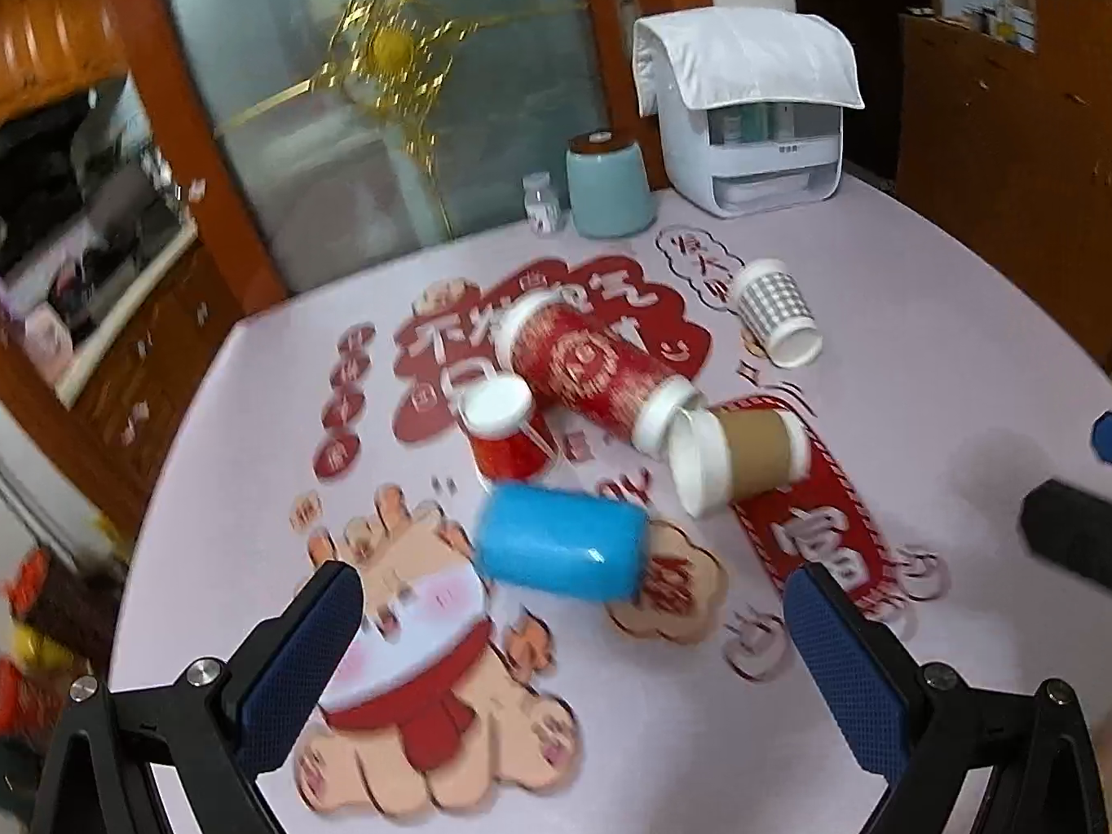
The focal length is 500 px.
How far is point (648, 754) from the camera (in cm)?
24.8
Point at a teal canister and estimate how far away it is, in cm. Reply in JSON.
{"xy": [612, 200], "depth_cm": 61.2}
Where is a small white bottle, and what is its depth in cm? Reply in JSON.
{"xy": [544, 216], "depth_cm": 67.5}
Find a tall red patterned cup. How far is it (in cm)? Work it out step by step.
Pixel: (571, 359)
Opposite edges: (570, 408), (618, 336)
Apparent span = √((618 - 570)² + (408 - 336)²) = 87 px
Actual span ≈ 6.8 cm
Distance = focal length × actual span / apparent span = 500 × 6.8 / 87 = 39.1 cm
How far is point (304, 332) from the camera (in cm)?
65.8
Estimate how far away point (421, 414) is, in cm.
48.3
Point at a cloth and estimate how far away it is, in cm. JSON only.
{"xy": [725, 57], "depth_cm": 46.5}
